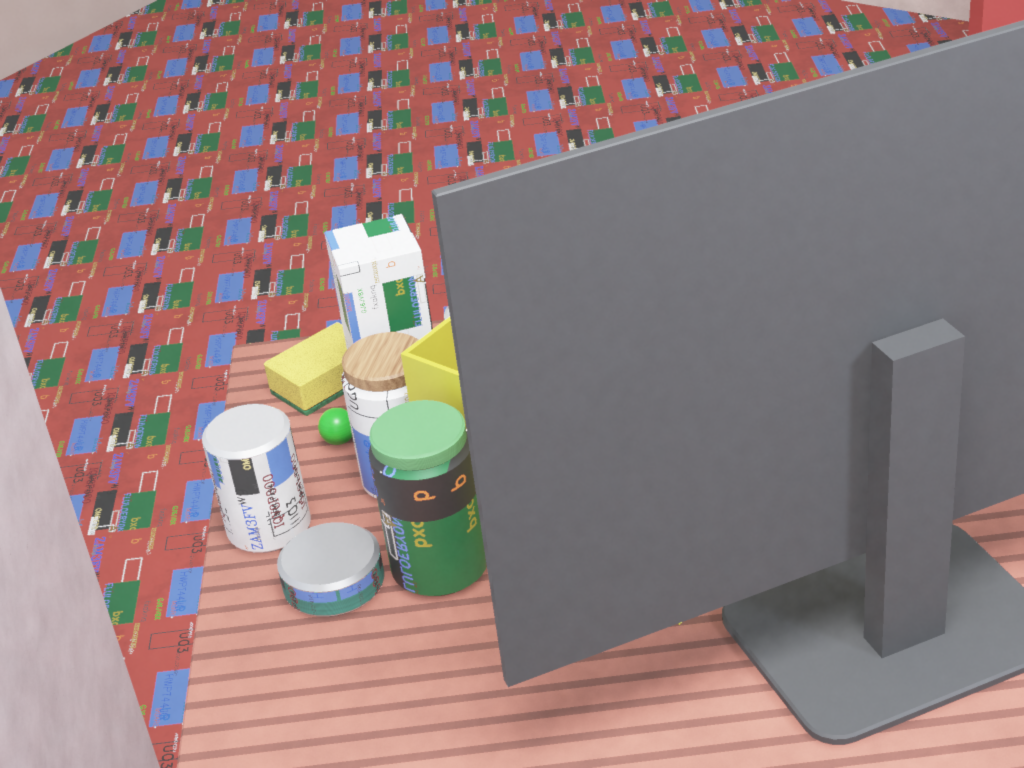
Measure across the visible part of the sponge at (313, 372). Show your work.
Actual size ≈ 6.7 cm
Opposite edges: (298, 344), (330, 402)
Size in pixels = √((330 - 298)² + (402 - 344)²) = 66 px
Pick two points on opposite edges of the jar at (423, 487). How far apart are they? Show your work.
Actual size ≈ 16.0 cm
Opposite edges: (411, 401), (440, 595)
Size in pixels = √((440 - 411)² + (595 - 401)²) = 196 px
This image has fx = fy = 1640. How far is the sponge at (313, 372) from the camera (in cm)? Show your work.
Distance = focal length · actual size / size in pixels = 1640 · 6.7 / 66 = 166.5 cm
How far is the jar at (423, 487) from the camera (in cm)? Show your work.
Distance = focal length · actual size / size in pixels = 1640 · 16.0 / 196 = 133.9 cm
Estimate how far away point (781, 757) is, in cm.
116.7
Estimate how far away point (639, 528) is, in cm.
109.3
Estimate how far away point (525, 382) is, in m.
0.992
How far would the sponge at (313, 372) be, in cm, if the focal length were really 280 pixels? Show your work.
Distance = focal length · actual size / size in pixels = 280 · 6.7 / 66 = 28.4 cm
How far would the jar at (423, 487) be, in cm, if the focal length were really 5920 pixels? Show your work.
Distance = focal length · actual size / size in pixels = 5920 · 16.0 / 196 = 483.3 cm
